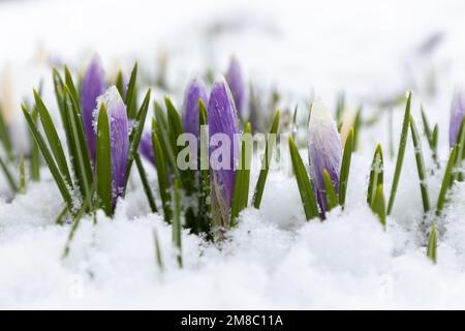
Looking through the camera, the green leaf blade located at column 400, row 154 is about 13.6 inches away.
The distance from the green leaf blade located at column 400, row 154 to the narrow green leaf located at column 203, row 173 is 3.2 inches.
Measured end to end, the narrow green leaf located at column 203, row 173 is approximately 2.2 inches.
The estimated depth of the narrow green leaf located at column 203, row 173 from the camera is 13.6 inches.
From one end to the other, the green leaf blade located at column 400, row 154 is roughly 2.0 inches.
